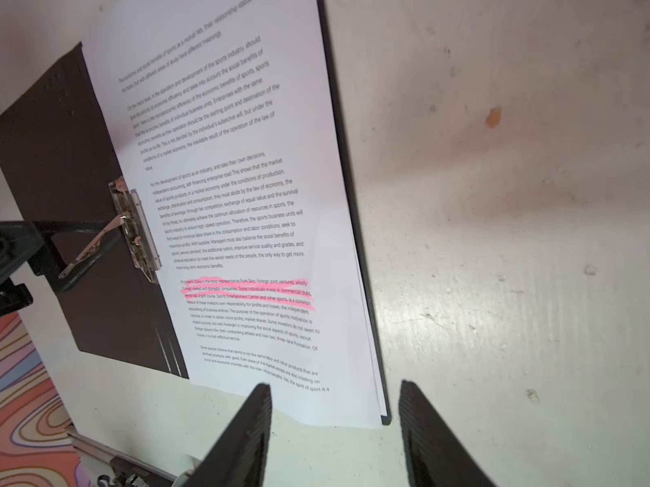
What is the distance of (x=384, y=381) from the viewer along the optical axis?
0.614 feet

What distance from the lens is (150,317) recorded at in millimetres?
307

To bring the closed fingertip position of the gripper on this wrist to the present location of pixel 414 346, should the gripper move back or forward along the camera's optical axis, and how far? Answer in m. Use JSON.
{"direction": "forward", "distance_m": 0.074}

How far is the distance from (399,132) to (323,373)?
168 mm

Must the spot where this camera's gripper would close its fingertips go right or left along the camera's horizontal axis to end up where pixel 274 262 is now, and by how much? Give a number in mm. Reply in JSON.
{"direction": "left", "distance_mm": 38}

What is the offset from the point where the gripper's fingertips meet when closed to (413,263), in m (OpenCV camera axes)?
(0.049, -0.039, 0.061)

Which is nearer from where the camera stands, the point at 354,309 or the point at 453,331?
the point at 453,331

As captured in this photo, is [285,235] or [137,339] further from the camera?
[137,339]

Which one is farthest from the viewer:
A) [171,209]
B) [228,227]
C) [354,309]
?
[171,209]

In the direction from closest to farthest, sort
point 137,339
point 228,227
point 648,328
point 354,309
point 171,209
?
1. point 648,328
2. point 354,309
3. point 228,227
4. point 171,209
5. point 137,339

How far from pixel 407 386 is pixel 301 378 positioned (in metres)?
0.152

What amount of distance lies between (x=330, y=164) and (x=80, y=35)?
0.251 m

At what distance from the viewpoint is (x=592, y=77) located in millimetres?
102

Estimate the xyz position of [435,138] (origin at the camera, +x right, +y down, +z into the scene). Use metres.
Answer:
(0.055, -0.048, 0.133)

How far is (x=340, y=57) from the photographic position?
14.3 cm

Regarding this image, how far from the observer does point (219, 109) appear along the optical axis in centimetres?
18.8

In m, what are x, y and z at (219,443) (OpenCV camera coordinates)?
(-0.026, 0.047, 0.068)

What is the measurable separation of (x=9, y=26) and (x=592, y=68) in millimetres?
473

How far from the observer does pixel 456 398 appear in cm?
16.5

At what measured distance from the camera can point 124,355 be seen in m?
0.368

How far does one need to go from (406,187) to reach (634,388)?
137mm

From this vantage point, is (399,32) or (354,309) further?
(354,309)

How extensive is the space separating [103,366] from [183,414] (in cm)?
17.3

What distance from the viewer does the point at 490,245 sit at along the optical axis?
0.439 ft

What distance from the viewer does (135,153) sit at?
0.792 feet

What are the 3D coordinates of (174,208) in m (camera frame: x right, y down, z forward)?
(-0.129, -0.028, 0.238)

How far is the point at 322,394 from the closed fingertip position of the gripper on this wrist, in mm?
136
